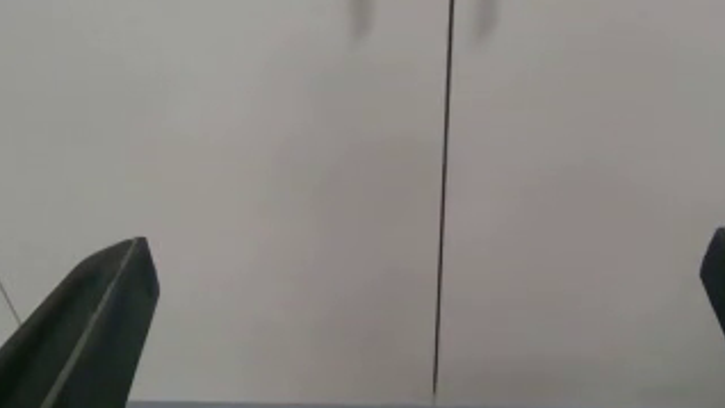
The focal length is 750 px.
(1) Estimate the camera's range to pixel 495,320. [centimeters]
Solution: 63.5 centimeters
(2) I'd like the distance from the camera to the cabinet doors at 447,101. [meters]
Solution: 0.512 meters
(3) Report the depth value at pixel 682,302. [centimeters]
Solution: 60.8 centimeters
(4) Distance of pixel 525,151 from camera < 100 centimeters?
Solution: yes
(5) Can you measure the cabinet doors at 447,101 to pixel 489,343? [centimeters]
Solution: 24.5 centimeters
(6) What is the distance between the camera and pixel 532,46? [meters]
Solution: 0.480 meters
